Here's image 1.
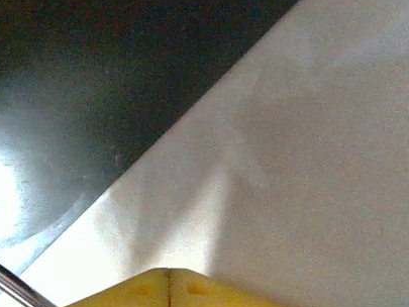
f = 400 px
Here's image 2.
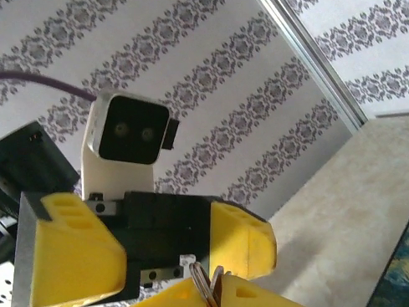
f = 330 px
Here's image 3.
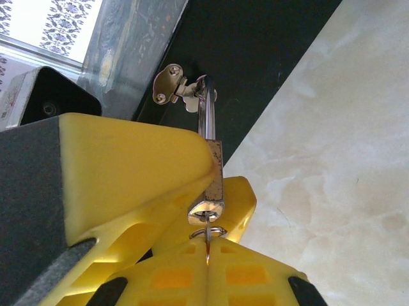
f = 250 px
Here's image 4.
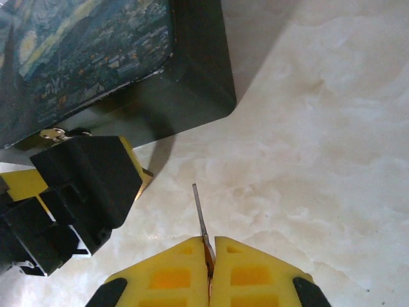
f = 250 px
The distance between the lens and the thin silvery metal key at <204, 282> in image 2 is 8.2 centimetres.
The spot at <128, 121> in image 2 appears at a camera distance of 20.4 centimetres.
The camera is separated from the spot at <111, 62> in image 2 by 72.3 centimetres.
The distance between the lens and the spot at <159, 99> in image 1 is 9.4 centimetres.
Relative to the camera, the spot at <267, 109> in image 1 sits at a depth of 8.6 centimetres.
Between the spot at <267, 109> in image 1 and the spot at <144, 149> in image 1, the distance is 4.0 centimetres.
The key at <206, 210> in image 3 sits 8.9 centimetres from the camera.
